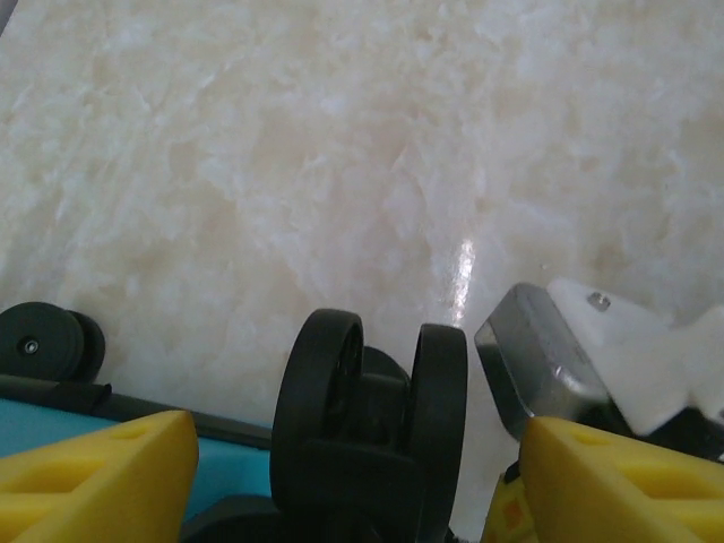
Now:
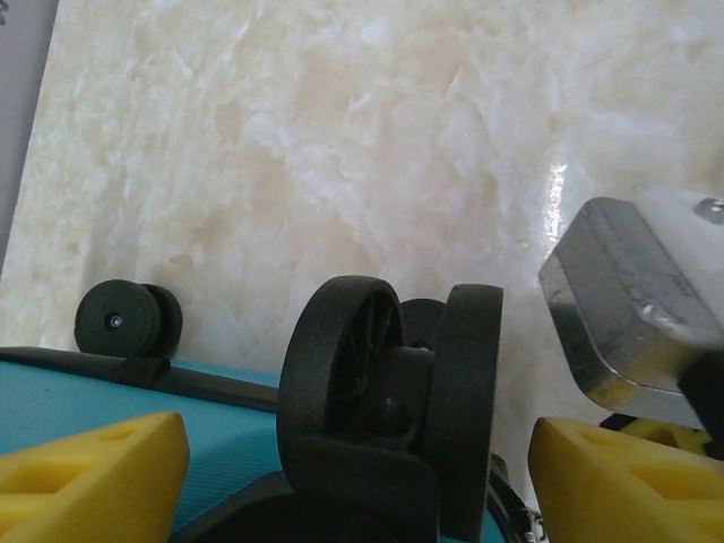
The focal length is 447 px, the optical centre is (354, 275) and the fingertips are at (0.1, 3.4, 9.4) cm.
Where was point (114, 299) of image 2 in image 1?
[34, 322]
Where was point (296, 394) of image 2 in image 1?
[296, 404]
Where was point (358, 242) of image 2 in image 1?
[300, 289]
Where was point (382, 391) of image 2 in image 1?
[363, 408]
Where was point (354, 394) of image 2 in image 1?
[335, 412]
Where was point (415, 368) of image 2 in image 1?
[388, 391]
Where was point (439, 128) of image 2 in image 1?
[384, 195]
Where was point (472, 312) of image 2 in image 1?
[445, 344]
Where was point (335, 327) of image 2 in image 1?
[331, 349]
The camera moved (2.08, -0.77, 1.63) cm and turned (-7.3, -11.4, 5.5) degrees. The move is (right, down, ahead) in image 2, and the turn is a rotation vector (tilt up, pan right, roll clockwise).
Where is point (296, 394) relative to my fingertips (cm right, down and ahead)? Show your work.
In image 1: (296, 404)
Lens distortion: small
Without the rotation = (296, 404) rotated by (7.3, 11.4, -5.5) degrees = (395, 344)
Parallax in x = 395 - 296 = 99 px
Pixels from centre = 395 - 354 = 41 px
Depth = (focal length * move right - pixels from centre * move ahead) / parallax = (447 * 2.08 - 41 * 1.63) / 99 = (929.76 - 66.83) / 99 = 862.93 / 99 = 8.7 cm
Right of the camera = (x - centre x) * depth / focal length = (296 - 354) * 8.7 / 447 = -1.1 cm
Down from the camera = (y - centre y) * depth / focal length = (394 - 275) * 8.7 / 447 = 2.3 cm
From the fingertips = (right, down, depth) - fingertips = (-1.1, 2.3, 8.7) - (0.1, 3.4, 9.4) = (-1.2, -1.1, -0.7) cm
Between the fingers? maybe
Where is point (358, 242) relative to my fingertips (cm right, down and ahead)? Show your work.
In image 1: (300, 289)
Lens distortion: small
Without the rotation = (300, 289) rotated by (7.3, 11.4, -5.5) degrees = (388, 233)
Parallax in x = 388 - 358 = 30 px
Pixels from centre = 388 - 354 = 34 px
Depth = (focal length * move right - pixels from centre * move ahead) / parallax = (447 * 2.08 - 34 * 1.63) / 30 = (929.76 - 55.42) / 30 = 874.34 / 30 = 29.1 cm
Right of the camera = (x - centre x) * depth / focal length = (358 - 354) * 29.1 / 447 = 0.3 cm
Down from the camera = (y - centre y) * depth / focal length = (242 - 275) * 29.1 / 447 = -2.1 cm
From the fingertips = (right, down, depth) - fingertips = (0.3, -2.1, 29.1) - (0.1, 3.4, 9.4) = (0.2, -5.5, 19.7) cm
Between the fingers? no
